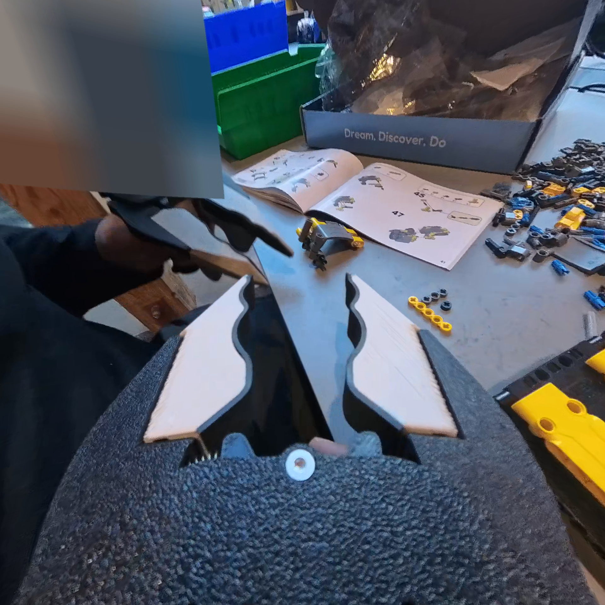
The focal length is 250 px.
estimated depth of the spot at x=599, y=455: 10.1 cm
the spot at x=423, y=417 depth value: 6.5 cm
Euclidean the spot at x=389, y=174–the spot at x=601, y=191: 20.5 cm
closest to lens, the spot at x=389, y=174 or the spot at x=40, y=523: the spot at x=40, y=523
deeper of the spot at x=601, y=191 and the spot at x=100, y=317: the spot at x=100, y=317
range to the spot at x=350, y=414: 7.6 cm
